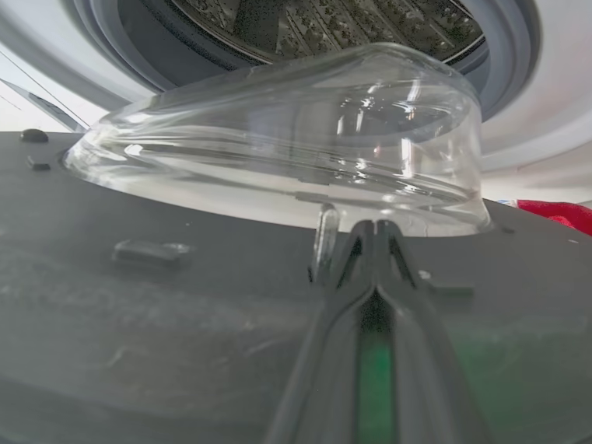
Of the two, the spot at pixel 557,160 and the spot at pixel 562,48, the one nearest the camera is the spot at pixel 562,48.
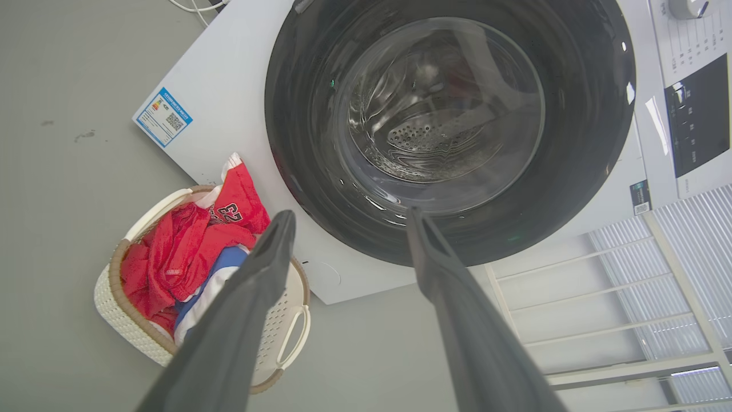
Of the two, the door near 577,143 and the spot at pixel 386,292, the one nearest the camera is the door near 577,143.
